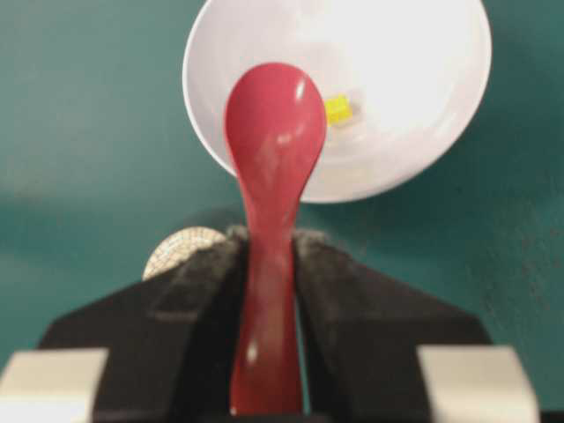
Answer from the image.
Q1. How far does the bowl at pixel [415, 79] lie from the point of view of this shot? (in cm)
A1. 32.0

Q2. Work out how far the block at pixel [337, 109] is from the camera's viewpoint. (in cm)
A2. 31.6

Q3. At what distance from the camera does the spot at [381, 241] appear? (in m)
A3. 0.319

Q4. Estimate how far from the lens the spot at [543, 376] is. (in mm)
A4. 284

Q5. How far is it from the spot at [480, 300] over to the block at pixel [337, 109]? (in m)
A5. 0.128

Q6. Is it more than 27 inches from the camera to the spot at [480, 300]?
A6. no

